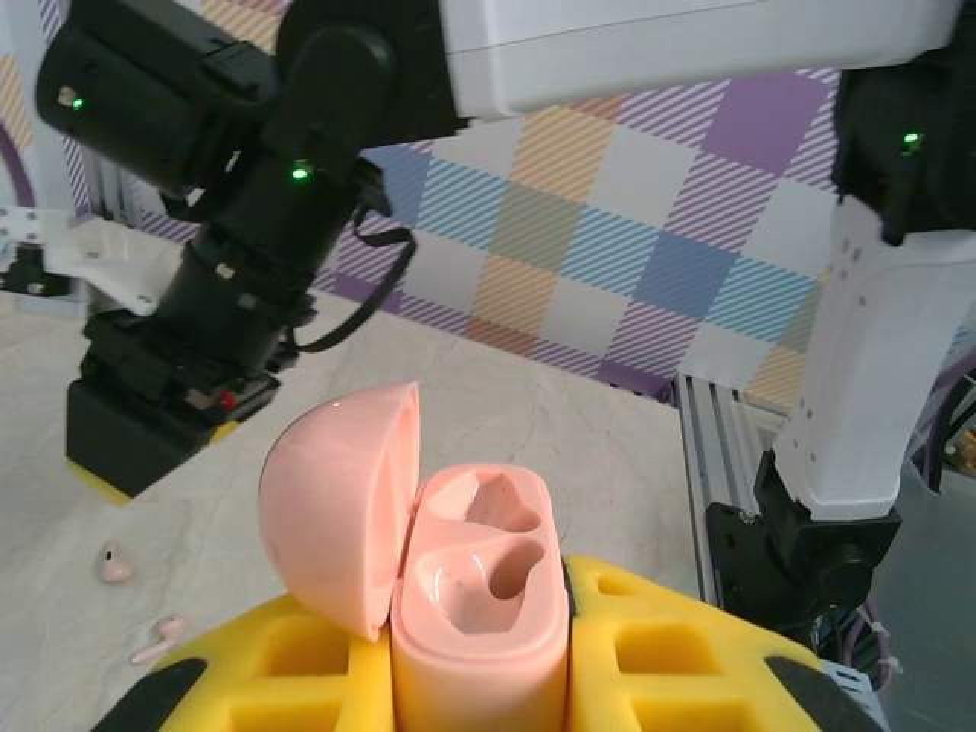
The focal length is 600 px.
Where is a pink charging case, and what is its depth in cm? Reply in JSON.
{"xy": [459, 552], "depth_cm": 7.4}
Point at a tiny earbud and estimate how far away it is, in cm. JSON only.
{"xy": [171, 626], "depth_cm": 35.4}
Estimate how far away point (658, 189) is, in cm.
62.6
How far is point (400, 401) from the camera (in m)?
0.080
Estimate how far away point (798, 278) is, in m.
0.647
